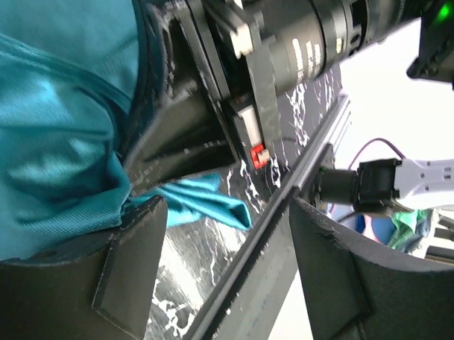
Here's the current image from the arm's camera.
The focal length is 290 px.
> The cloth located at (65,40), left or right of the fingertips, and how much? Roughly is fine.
9 cm to the left.
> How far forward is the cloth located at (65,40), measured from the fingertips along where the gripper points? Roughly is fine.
About 7 cm.
